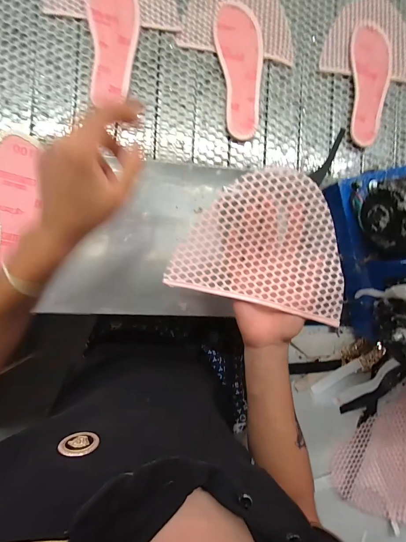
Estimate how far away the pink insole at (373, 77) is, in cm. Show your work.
Edges: (369, 21), (369, 146)
Real size ≈ 23.3 cm
Size in the image = 146 - 21 = 125 px
Focal length ≈ 260 px
Depth = focal length × real size / size in the image = 260 × 23.3 / 125 = 48.5 cm
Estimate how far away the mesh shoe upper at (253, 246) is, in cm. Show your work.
Edges: (163, 277), (344, 278)
Real size ≈ 21.3 cm
Size in the image = √((344 - 163)² + (278 - 277)²) = 181 px
Depth = focal length × real size / size in the image = 260 × 21.3 / 181 = 30.6 cm
